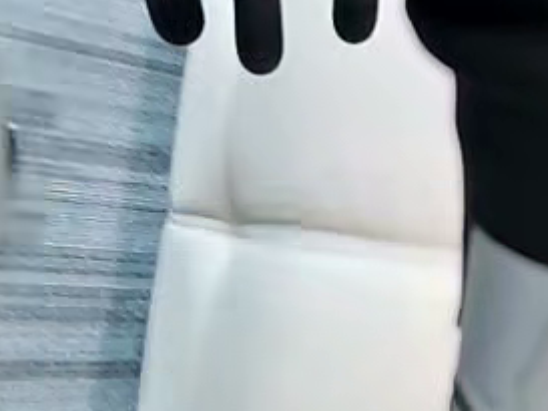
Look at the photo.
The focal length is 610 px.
Q1. Which is the far one, the spot at pixel [302, 393] or the spot at pixel [73, 173]?
A1. spot at pixel [73, 173]

Q2. In this picture, how far from the camera is the spot at pixel [61, 61]? I need it in inches. Digits only.
A2. 23

Q3. So how far is the spot at pixel [302, 393] from the spot at pixel [326, 107]? I need it in inches. Digits only.
A3. 6

Q4. I want the one farther from the camera, the spot at pixel [69, 149] or the spot at pixel [316, 181].
A4. spot at pixel [69, 149]

Q5. Estimate the distance between the camera and the spot at pixel [59, 203]. I need it in inches. Digits only.
A5. 23

